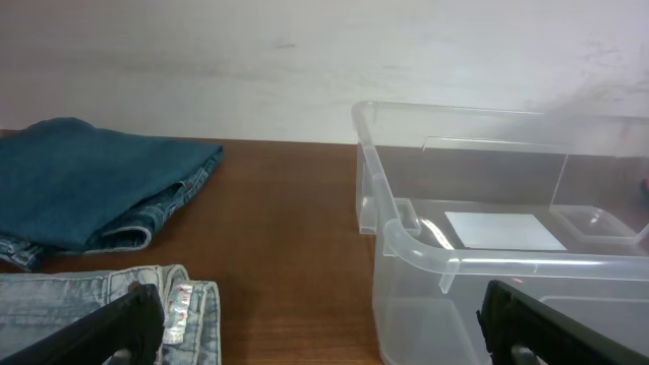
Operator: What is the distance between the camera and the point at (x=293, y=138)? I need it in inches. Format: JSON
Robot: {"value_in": 24.4}
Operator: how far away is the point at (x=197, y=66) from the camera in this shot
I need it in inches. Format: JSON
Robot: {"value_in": 21.4}
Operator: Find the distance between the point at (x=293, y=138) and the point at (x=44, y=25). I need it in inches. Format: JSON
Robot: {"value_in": 16.5}
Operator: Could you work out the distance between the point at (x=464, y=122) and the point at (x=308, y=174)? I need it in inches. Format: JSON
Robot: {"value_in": 9.4}
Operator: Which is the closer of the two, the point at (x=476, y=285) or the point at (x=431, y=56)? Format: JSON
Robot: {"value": "point at (x=476, y=285)"}
